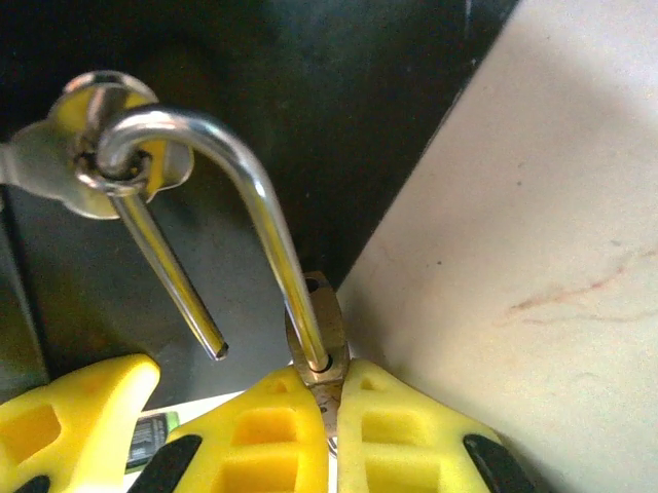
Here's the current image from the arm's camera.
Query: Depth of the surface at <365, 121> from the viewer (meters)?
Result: The camera is 0.074 meters from the surface at <365, 121>.
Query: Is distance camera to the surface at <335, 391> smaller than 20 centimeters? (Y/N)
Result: Y
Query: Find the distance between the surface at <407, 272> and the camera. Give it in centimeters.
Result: It's about 8.8 centimeters away.
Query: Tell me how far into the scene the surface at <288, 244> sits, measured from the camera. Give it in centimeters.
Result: Depth: 6.6 centimeters.
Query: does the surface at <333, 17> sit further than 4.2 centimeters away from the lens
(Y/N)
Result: Y
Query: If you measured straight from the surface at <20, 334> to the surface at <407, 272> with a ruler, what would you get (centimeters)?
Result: Looks like 8.6 centimeters.
